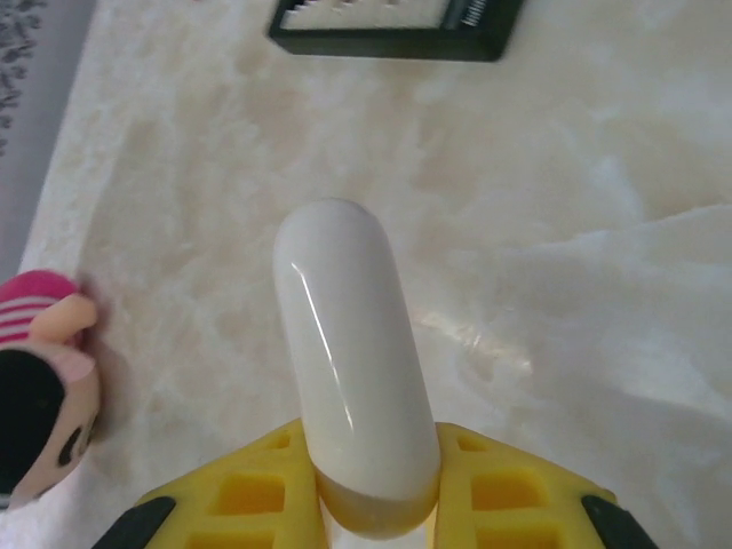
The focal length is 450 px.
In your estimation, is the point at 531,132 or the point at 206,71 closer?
the point at 531,132

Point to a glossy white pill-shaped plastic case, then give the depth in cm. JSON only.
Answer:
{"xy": [355, 355], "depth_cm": 6.8}

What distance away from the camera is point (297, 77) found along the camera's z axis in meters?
0.258

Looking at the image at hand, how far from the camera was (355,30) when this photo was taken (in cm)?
21.1

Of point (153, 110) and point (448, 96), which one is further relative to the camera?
point (153, 110)

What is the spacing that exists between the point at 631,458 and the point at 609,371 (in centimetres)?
2.6

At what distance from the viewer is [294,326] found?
7.3cm

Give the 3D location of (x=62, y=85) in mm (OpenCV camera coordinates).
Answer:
(-373, -239, 546)

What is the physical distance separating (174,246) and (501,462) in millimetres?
291

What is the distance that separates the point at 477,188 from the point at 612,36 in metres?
0.068

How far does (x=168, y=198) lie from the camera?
1.082 feet

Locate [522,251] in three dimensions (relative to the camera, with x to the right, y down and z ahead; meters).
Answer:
(0.056, -0.010, 0.162)

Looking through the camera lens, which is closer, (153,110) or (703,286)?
(703,286)

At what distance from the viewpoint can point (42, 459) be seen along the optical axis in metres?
0.282

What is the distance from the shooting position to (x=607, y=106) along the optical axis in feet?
0.498

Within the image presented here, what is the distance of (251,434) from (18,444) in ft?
0.521

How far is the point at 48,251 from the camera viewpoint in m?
0.473

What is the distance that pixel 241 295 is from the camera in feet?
0.846
